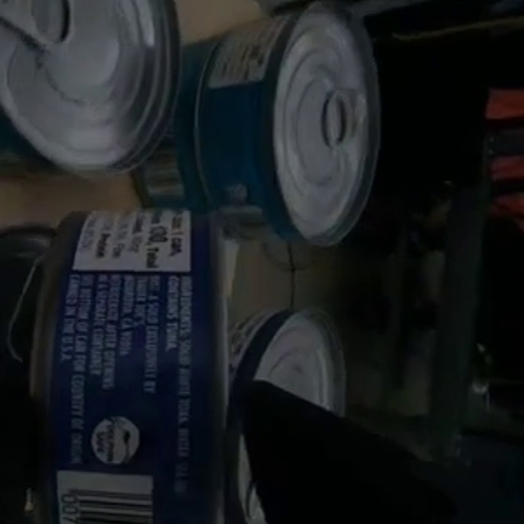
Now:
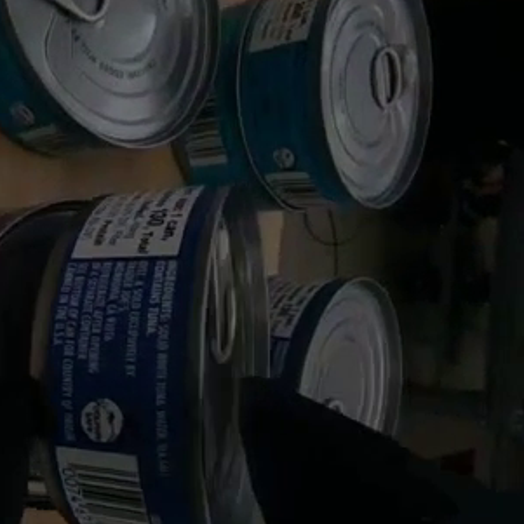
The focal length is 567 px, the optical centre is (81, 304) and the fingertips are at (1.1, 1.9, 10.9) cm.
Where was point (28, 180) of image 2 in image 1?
out of view
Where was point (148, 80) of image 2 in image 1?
[110, 111]
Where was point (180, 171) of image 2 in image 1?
[139, 199]
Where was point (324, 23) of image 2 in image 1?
[280, 65]
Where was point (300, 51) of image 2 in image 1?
[255, 90]
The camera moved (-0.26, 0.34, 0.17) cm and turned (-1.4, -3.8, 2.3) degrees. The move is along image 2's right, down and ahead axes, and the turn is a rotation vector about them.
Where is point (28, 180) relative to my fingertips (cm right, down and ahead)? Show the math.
In image 1: out of view, so can't triangulate
Depth by eye ~ 18.2 cm
Right of the camera = (x - centre x) * depth / focal length = (28 - 81) * 18.2 / 567 = -1.7 cm
Down from the camera = (y - centre y) * depth / focal length = (180 - 304) * 18.2 / 567 = -4.0 cm
From the fingertips = (right, down, depth) - fingertips = (-1.7, -4.0, 18.2) - (1.1, 1.9, 10.9) = (-2.8, -5.9, 7.3) cm
Between the fingers? no
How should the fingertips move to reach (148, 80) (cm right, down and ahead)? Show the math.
In image 1: (110, 111)
Lens distortion: small
Without the rotation = (110, 111) rotated by (1.4, 3.8, -2.3) degrees = (140, 93)
Disparity in y = 93 - 80 = 13 px
Pixels from centre = 93 - 304 = -211 px
Depth = (focal length * move down - pixels from centre * move ahead) / disparity = (567 * 0.34 - (-211) * 0.17) / 13 = (192.78 - (-35.87)) / 13 = 228.65 / 13 = 17.6 cm
Right of the camera = (x - centre x) * depth / focal length = (148 - 81) * 17.6 / 567 = 2.1 cm
Down from the camera = (y - centre y) * depth / focal length = (80 - 304) * 17.6 / 567 = -7.0 cm
From the fingertips = (right, down, depth) - fingertips = (2.1, -7.0, 17.6) - (1.1, 1.9, 10.9) = (1.0, -8.9, 6.7) cm
Between the fingers? no
